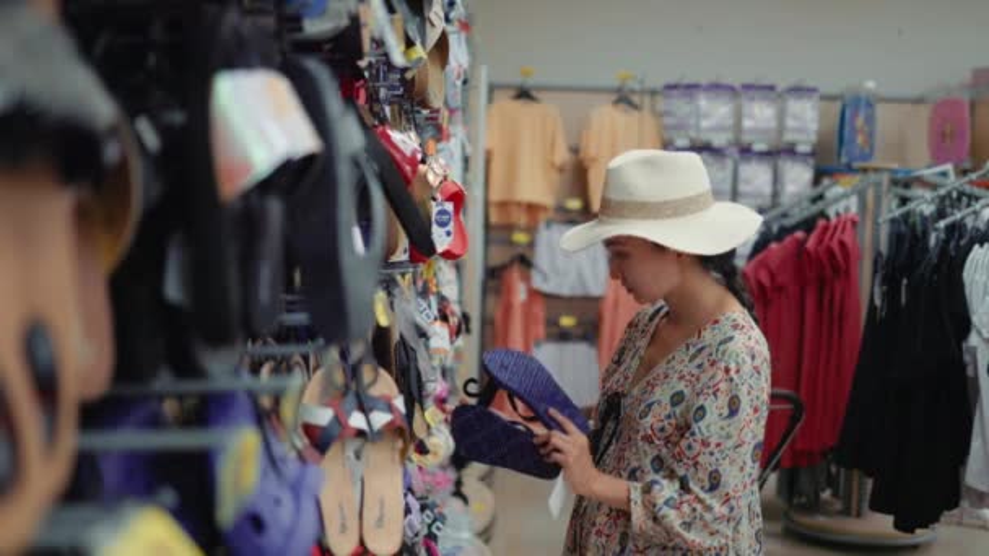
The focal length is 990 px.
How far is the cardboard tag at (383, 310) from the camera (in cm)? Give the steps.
Edges: (379, 288), (385, 327)
Actual span ≈ 7.1 cm
Apparent span = sqrt((385 - 379)^2 + (327 - 288)^2) = 39 px
Depth = focal length * actual span / apparent span = 990 * 7.1 / 39 = 180.2 cm
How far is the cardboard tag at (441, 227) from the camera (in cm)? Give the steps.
Edges: (438, 200), (438, 253)
Actual span ≈ 11.3 cm
Apparent span = 253 - 200 = 53 px
Depth = focal length * actual span / apparent span = 990 * 11.3 / 53 = 211.1 cm
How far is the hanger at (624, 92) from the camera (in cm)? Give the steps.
Edges: (626, 70), (626, 106)
Actual span ≈ 23.5 cm
Apparent span = 106 - 70 = 36 px
Depth = focal length * actual span / apparent span = 990 * 23.5 / 36 = 646.2 cm
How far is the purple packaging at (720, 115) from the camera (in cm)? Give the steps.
Edges: (717, 83), (717, 147)
Actual span ≈ 39.9 cm
Apparent span = 147 - 83 = 64 px
Depth = focal length * actual span / apparent span = 990 * 39.9 / 64 = 617.2 cm
